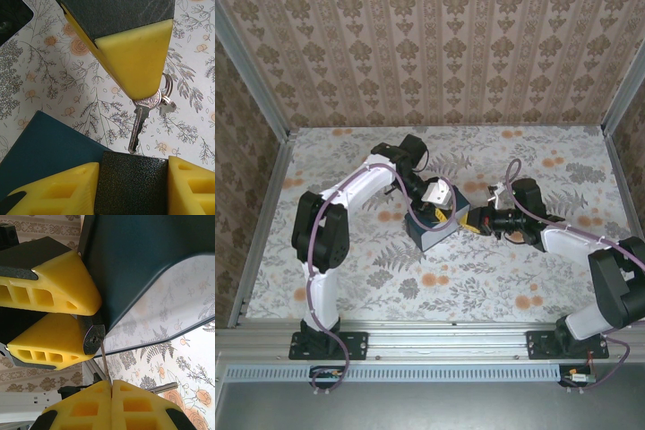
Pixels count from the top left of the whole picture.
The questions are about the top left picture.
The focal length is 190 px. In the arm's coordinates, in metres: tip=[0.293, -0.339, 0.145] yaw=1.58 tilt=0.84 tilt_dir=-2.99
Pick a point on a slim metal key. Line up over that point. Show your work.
Slim metal key: at (139, 124)
Where the gripper would land: (130, 168)
Gap right in the image ≈ 0.005 m
Gap up in the image ≈ 0.024 m
Image right, in the arm's axes = (cos(yaw), sin(yaw)) = (cos(1.58), sin(1.58)) = (-0.009, 1.000)
Image up, in the arm's axes = (-sin(yaw), cos(yaw)) = (-1.000, -0.009)
Move = gap right · image right + gap up · image up = 0.005 · (-0.009, 1.000) + 0.024 · (-1.000, -0.009) = (-0.024, 0.005) m
New position = tip + move = (0.293, -0.339) + (-0.024, 0.005) = (0.269, -0.334) m
Length of the move = √((-0.024)² + 0.005²) = 0.025 m
Lined up already (within 0.02 m)? 0.025 ≥ 0.02, so no
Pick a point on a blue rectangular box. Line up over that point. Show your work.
Blue rectangular box: at (44, 149)
Where the gripper would land: (130, 168)
Gap right in the image ≈ -0.049 m
Gap up in the image ≈ 0.011 m
Image right, in the arm's axes = (cos(yaw), sin(yaw)) = (cos(1.58), sin(1.58)) = (-0.009, 1.000)
Image up, in the arm's axes = (-sin(yaw), cos(yaw)) = (-1.000, -0.009)
Move = gap right · image right + gap up · image up = -0.049 · (-0.009, 1.000) + 0.011 · (-1.000, -0.009) = (-0.011, -0.049) m
New position = tip + move = (0.293, -0.339) + (-0.011, -0.049) = (0.282, -0.388) m
Length of the move = √((-0.011)² + (-0.049)²) = 0.050 m
Lined up already (within 0.02 m)? 0.050 ≥ 0.02, so no
